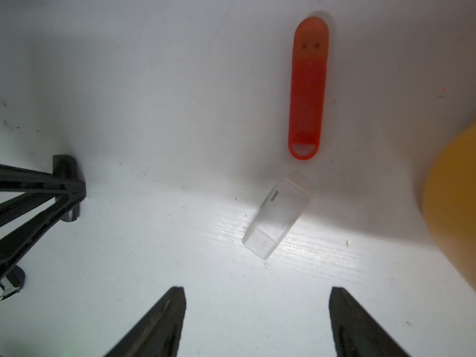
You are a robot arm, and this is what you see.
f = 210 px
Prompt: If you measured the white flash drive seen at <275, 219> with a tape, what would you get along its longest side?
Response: 58mm

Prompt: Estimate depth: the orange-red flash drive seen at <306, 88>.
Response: 104mm

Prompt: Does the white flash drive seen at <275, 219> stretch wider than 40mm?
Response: no

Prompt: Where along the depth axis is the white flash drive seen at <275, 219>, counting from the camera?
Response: 129mm

